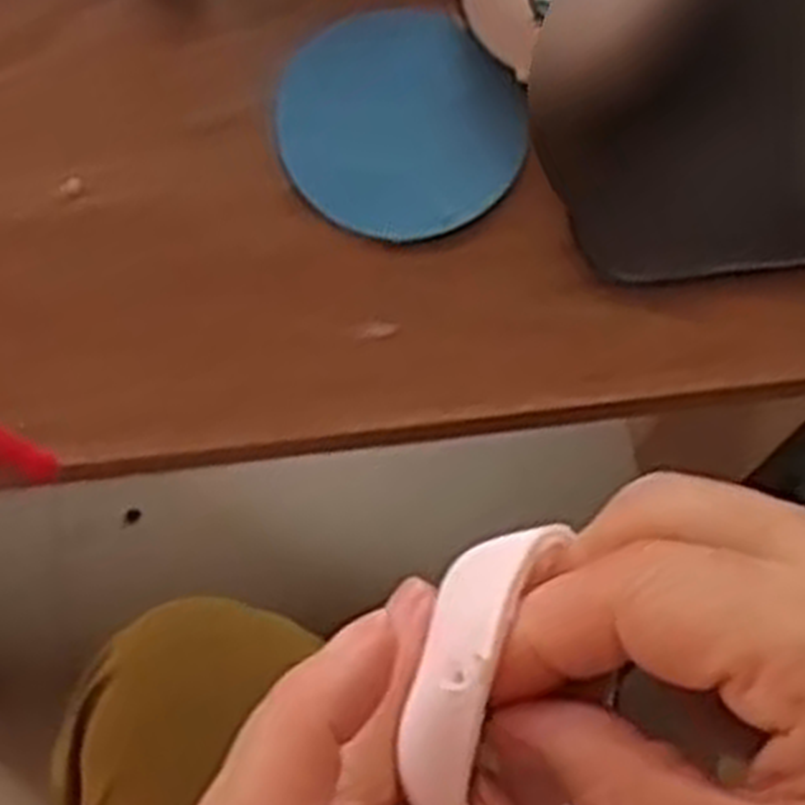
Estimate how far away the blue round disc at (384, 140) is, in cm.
30.8
